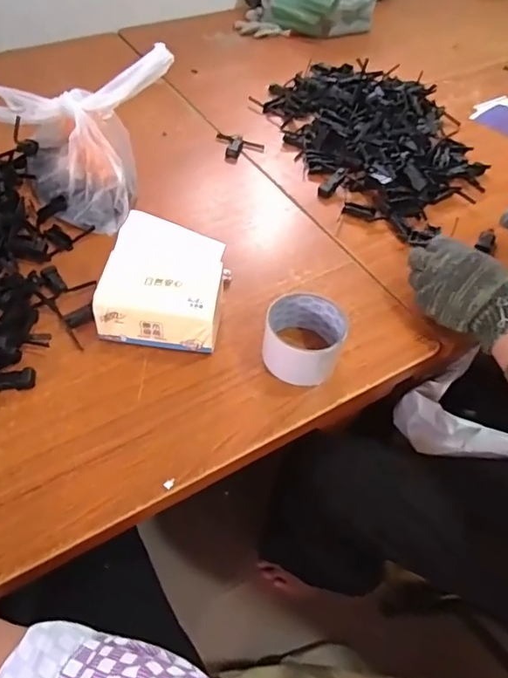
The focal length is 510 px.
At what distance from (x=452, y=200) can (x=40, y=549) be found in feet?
2.302

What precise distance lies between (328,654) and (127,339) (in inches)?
27.08

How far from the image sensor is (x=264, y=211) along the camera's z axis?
2.428 ft

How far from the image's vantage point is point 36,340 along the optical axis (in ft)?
1.835

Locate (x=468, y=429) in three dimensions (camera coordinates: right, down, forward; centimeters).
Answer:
(26.7, 11.1, 69.1)

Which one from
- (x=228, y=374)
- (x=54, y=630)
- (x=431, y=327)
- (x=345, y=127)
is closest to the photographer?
(x=54, y=630)

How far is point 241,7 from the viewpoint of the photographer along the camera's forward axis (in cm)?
115.1

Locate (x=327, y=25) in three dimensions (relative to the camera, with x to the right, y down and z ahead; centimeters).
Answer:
(15.7, -67.5, 106.1)

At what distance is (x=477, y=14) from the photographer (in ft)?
4.087

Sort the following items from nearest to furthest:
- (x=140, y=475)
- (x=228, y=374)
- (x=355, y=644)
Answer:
(x=140, y=475)
(x=228, y=374)
(x=355, y=644)

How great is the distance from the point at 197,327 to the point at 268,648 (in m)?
0.679

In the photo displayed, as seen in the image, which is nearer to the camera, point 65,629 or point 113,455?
point 65,629

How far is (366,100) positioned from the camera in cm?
84.3

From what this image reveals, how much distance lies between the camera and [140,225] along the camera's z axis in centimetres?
54.0

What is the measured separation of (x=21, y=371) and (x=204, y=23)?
95.2 centimetres

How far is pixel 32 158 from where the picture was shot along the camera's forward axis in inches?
28.09

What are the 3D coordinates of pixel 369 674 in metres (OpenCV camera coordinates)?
(0.179, 0.529, 0.894)

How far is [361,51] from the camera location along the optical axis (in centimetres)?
106.6

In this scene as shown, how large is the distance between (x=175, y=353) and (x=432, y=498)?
1.273 ft

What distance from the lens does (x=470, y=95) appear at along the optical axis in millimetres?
991

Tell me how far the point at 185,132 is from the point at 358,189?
30.7 centimetres

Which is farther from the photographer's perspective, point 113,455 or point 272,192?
point 272,192

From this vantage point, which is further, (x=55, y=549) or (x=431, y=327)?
(x=431, y=327)
